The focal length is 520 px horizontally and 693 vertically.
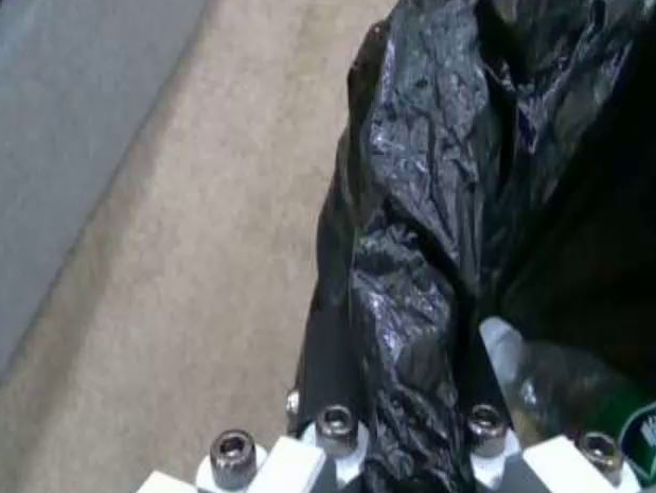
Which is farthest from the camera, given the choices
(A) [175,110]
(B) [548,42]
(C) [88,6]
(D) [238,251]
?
(A) [175,110]

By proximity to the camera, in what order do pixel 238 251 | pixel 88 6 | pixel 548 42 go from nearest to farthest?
pixel 548 42 < pixel 88 6 < pixel 238 251

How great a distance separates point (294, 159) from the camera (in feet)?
1.839

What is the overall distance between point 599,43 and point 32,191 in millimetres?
445

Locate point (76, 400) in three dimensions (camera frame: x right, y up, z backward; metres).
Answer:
(-0.226, -0.104, -0.464)

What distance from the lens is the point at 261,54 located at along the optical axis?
62.2 cm

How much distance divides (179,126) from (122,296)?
161mm

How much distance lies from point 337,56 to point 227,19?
0.142 meters

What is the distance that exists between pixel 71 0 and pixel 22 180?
115mm

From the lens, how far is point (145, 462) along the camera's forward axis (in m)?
0.439

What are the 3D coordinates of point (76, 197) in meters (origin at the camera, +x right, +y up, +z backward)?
(-0.241, 0.034, -0.505)

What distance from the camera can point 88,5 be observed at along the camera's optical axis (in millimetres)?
443

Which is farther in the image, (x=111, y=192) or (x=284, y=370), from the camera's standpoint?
(x=111, y=192)

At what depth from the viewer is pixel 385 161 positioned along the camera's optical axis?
0.114 metres

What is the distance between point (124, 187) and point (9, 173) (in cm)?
15.2

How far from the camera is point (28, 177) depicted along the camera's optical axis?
0.430 metres

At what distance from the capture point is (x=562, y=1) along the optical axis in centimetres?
12.1

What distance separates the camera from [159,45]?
1.854 feet

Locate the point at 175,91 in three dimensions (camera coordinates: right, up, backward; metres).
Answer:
(-0.174, 0.132, -0.606)

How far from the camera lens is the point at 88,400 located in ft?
1.521

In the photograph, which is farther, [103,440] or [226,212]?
[226,212]

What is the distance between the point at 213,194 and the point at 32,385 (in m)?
0.217

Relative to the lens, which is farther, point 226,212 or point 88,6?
point 226,212
